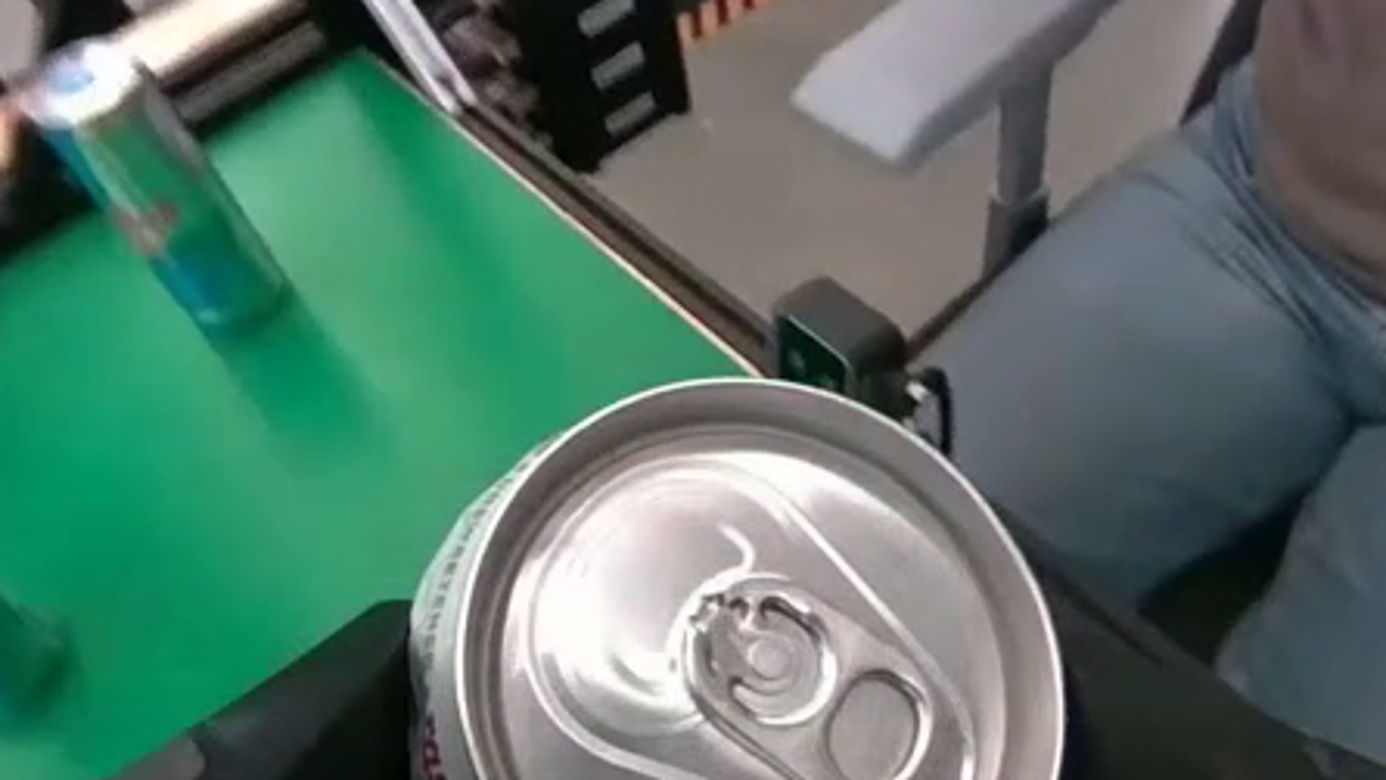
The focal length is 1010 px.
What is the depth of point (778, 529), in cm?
9.3
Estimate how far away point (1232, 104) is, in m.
0.626
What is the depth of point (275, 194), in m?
0.570
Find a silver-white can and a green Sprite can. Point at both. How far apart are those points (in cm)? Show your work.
Silver-white can: pixel (744, 682), depth ≈ 8.5 cm
Green Sprite can: pixel (100, 113), depth ≈ 40.8 cm
Gap in the image plane ≈ 27.8 cm
Depth gap = 40.8 - 8.5 = 32.3 cm
Straight-line distance = √(gap in the image plane² + depth gap²) = √(27.8² + 32.3²) = 42.6 cm
